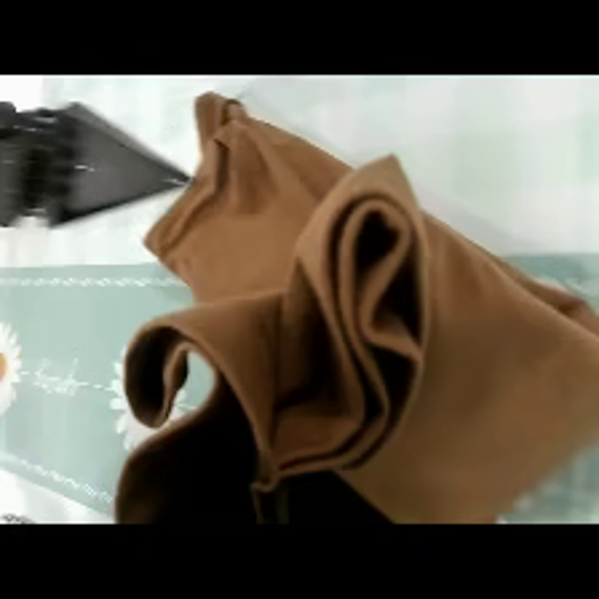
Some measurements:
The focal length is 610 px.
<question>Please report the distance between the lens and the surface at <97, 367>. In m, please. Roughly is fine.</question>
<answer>Its depth is about 0.68 m.</answer>
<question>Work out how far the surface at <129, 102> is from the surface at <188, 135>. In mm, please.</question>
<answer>Straight line: 112 mm.</answer>
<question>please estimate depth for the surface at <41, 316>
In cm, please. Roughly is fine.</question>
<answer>It's about 77 cm away.</answer>
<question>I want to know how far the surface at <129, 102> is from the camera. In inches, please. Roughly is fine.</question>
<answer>Approximately 26 in.</answer>
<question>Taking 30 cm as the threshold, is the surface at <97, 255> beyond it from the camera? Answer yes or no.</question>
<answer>Yes</answer>
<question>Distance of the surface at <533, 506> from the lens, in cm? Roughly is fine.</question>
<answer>About 37 cm from the camera.</answer>
